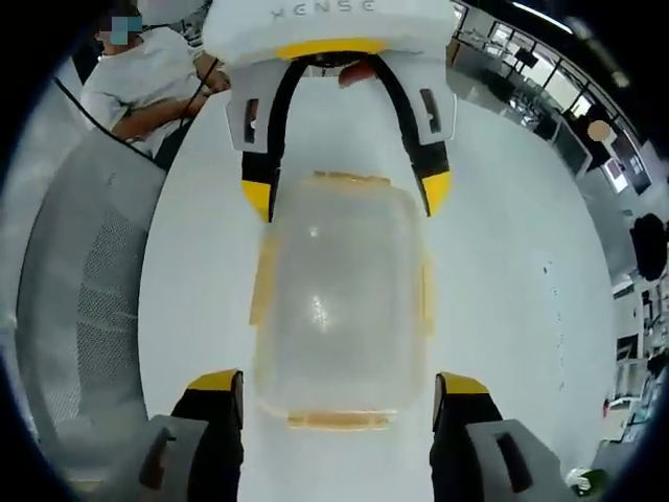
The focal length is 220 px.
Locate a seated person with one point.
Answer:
(146, 78)

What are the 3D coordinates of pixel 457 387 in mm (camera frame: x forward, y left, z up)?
(77, -54, -52)

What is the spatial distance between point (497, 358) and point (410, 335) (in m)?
0.125

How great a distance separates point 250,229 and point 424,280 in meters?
0.193

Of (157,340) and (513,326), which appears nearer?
(157,340)

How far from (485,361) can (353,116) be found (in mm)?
399

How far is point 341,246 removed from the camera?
222mm

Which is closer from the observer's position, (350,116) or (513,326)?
(513,326)

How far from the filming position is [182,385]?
16.4cm

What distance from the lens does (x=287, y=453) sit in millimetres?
153

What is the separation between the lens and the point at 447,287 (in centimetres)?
21.6

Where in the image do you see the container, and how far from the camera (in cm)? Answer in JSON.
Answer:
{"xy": [340, 298], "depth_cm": 20.5}

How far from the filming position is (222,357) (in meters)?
0.180

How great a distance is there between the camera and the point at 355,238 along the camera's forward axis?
22.6cm

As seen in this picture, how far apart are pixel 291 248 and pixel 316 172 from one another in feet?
0.351

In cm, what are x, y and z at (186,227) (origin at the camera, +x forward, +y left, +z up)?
(22.0, 18.1, 5.1)

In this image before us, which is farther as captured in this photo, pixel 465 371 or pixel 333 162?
pixel 333 162

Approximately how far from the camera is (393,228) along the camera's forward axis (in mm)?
233

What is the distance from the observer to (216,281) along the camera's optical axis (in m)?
0.203
